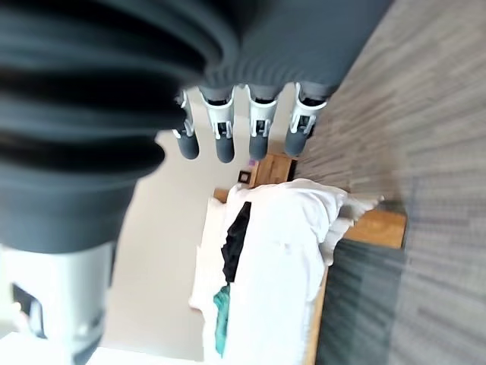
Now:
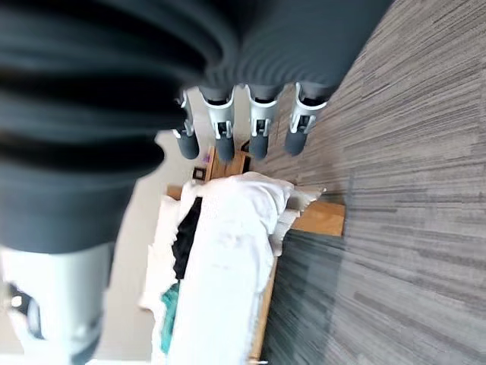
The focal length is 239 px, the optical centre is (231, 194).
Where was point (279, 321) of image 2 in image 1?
[331, 331]
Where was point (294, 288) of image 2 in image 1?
[346, 299]
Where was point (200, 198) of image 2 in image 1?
[249, 203]
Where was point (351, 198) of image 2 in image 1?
[413, 208]
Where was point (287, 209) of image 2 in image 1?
[339, 217]
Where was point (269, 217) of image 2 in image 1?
[320, 225]
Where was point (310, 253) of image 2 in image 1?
[363, 264]
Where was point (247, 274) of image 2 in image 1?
[298, 282]
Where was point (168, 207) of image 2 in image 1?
[215, 210]
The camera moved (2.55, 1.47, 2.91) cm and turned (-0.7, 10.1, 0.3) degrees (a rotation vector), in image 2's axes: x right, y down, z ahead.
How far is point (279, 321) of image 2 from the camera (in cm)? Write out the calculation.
In image 1: (331, 331)
Lens distortion: small
Without the rotation = (331, 331) rotated by (0.7, -10.1, -0.3) degrees = (285, 319)
Disparity in x = 285 - 279 = 6 px, too small to triangulate
Depth by eye ~ 121.3 cm
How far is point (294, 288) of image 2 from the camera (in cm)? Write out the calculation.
In image 1: (346, 299)
Lens distortion: small
Without the rotation = (346, 299) rotated by (0.7, -10.1, -0.3) degrees = (298, 288)
Disparity in x = 298 - 294 = 4 px, too small to triangulate
Depth by eye ~ 114.9 cm
